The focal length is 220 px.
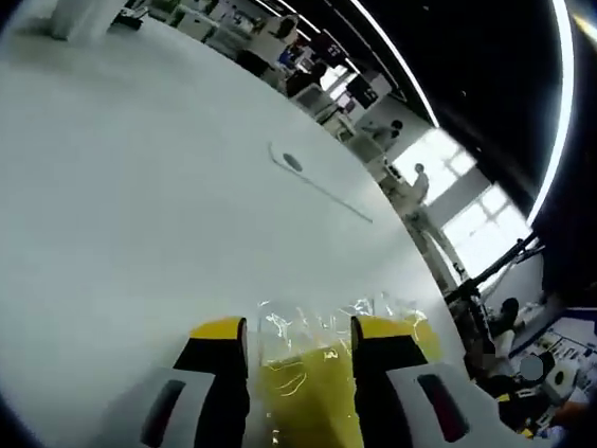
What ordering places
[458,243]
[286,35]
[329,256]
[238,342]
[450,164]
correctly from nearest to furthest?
[238,342]
[329,256]
[286,35]
[458,243]
[450,164]

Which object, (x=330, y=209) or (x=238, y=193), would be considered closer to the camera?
(x=238, y=193)

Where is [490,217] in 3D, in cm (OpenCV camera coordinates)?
(409.0, -7.9, 346.9)

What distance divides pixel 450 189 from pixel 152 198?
18.162 ft

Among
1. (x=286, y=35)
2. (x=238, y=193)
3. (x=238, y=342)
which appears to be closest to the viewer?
(x=238, y=342)

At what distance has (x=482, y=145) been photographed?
3378mm

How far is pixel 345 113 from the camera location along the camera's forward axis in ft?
10.840

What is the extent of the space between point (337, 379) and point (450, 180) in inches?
218.83

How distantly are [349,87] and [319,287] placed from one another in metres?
3.616

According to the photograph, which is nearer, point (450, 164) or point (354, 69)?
point (450, 164)

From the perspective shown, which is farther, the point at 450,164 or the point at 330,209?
the point at 450,164

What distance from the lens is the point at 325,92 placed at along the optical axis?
2201mm

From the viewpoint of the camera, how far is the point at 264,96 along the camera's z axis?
0.560 m

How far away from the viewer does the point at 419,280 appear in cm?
53.3

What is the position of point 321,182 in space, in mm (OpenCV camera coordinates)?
(43, -77, 414)

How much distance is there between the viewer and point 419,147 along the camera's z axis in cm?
499.4

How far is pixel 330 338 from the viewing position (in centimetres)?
17.6

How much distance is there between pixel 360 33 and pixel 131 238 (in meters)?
6.052

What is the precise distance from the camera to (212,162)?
20.9 cm

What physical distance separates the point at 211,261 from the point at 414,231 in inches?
192.68

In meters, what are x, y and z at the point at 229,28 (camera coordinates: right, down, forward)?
(-0.831, -2.291, 1.786)

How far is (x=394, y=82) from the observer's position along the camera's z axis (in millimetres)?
5070

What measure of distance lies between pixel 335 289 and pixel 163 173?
0.198 metres
